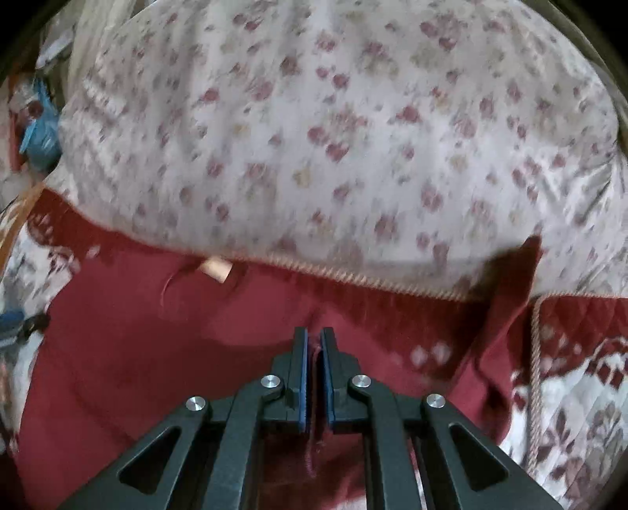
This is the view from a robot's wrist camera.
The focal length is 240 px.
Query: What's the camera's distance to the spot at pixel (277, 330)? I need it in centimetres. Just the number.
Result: 21.4
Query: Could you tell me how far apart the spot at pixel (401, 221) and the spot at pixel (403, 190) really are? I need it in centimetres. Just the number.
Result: 3.4
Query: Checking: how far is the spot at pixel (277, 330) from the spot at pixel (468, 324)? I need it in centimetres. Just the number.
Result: 21.3
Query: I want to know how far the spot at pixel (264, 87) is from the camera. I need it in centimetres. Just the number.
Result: 23.1
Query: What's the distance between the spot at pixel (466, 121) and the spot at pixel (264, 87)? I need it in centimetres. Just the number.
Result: 25.2
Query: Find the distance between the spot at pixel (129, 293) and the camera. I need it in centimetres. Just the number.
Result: 22.3
